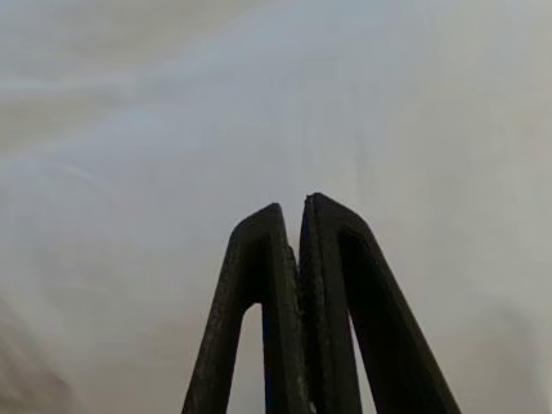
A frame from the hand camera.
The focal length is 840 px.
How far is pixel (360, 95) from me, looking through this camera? The depth is 319 millimeters.
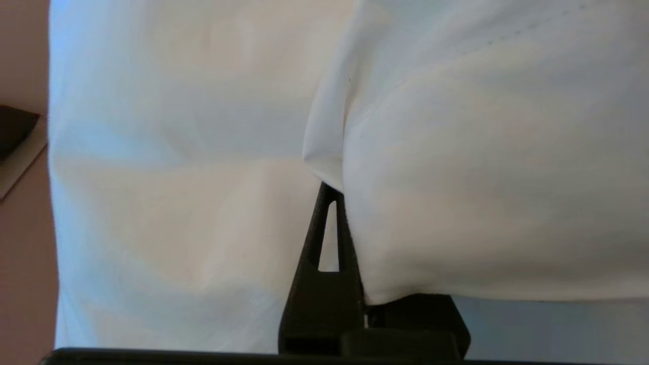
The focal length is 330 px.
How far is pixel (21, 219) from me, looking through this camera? The depth is 1230 millimeters.
